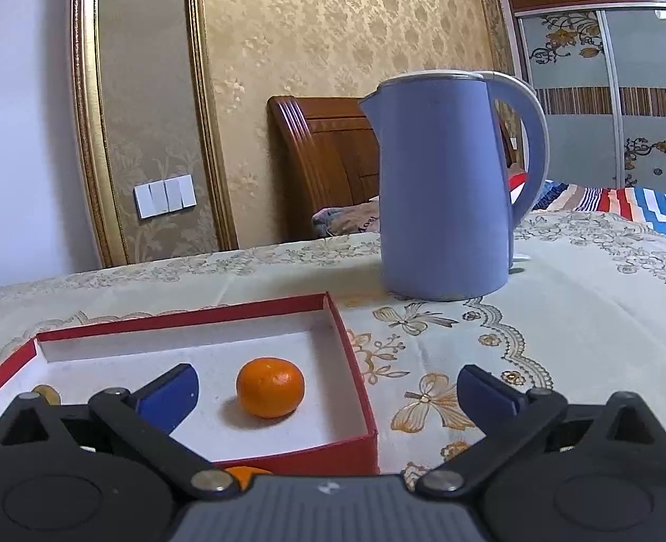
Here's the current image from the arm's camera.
Q1. How far off is pixel <420, 197> from whoever took this picture? Report lengths in cm. Answer in JSON.
A1. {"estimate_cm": 38.3}

Q2. Is pixel <359, 170> nearer the camera than pixel <279, 304> is? Answer in JSON.
A2. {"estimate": false}

Q3. Work out how far pixel <336, 23> is from the camera's viewpoint. Report lengths in cm. Answer in JSON.
A3. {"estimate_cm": 139.1}

Q4. What's the depth of pixel <71, 33> in this frame? Report lengths in cm. Answer in JSON.
A4. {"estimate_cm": 72.5}

